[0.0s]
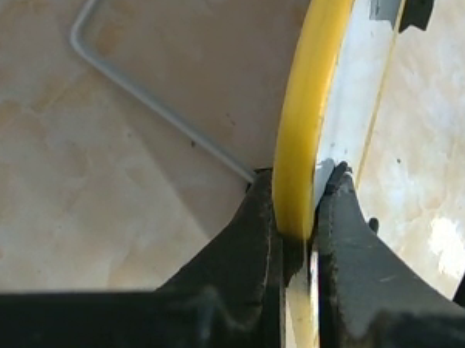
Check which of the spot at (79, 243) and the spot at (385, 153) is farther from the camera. the spot at (385, 153)
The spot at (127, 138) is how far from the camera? approximately 236 millimetres
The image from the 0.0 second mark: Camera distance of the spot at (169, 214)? approximately 246 millimetres
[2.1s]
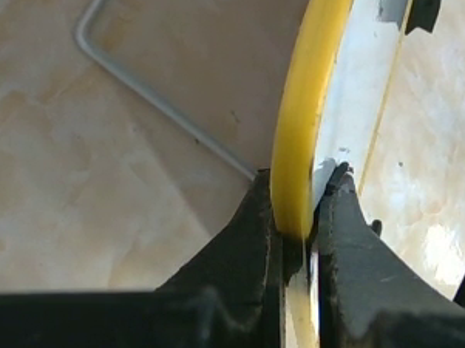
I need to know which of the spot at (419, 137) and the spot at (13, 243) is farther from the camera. the spot at (419, 137)
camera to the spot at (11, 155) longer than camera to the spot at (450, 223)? no
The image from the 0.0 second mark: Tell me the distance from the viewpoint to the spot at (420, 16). approximately 328 millimetres
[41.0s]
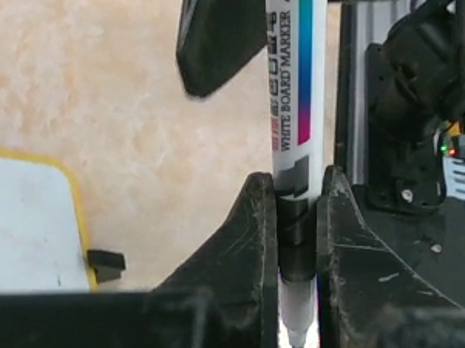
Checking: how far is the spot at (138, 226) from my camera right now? approximately 493 millimetres
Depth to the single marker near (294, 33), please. approximately 97 millimetres
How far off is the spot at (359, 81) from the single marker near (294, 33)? approximately 531 millimetres
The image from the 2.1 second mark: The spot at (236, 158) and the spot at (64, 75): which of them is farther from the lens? the spot at (236, 158)
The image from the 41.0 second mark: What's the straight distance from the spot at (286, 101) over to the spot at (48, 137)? approximately 442 millimetres
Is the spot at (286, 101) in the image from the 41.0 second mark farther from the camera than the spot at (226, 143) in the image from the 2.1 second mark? no
